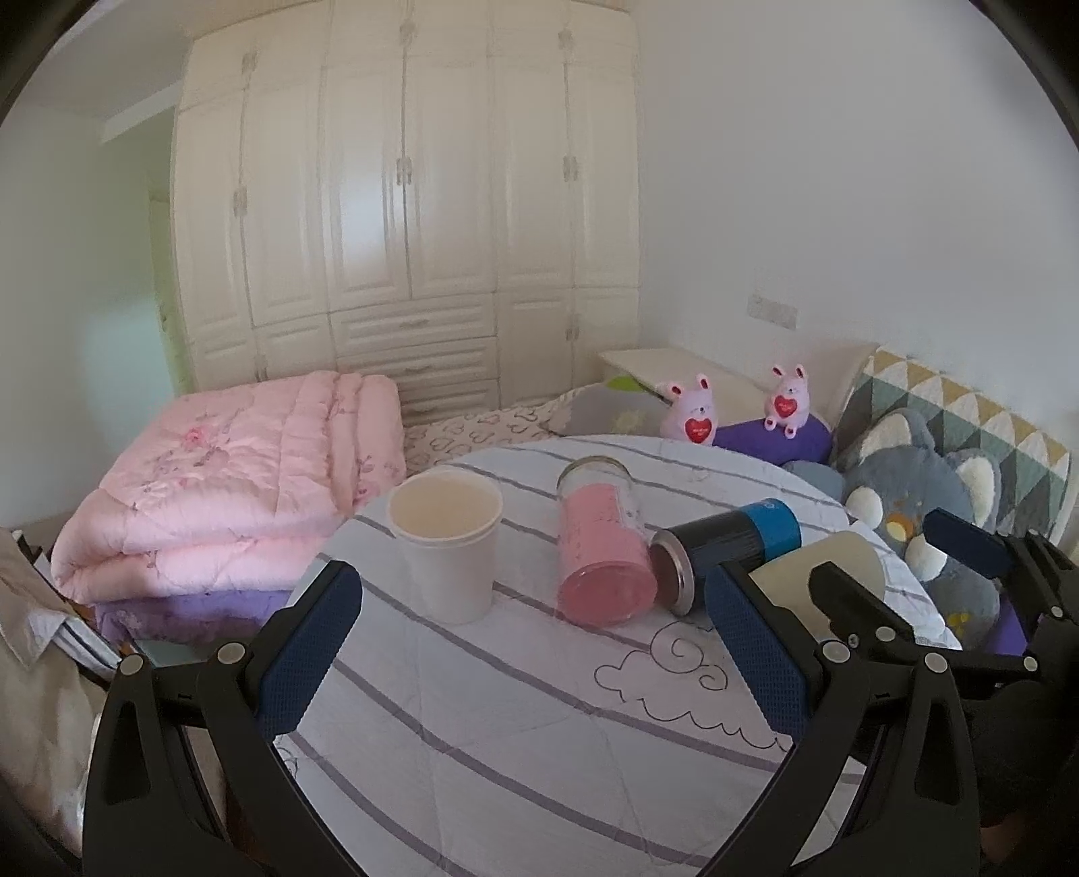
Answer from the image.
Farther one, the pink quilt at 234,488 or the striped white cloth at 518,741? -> the pink quilt
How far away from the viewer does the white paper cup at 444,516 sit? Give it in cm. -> about 24.6cm
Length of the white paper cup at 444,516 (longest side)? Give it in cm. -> about 10.3cm
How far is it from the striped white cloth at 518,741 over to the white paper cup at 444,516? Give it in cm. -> about 14.2cm
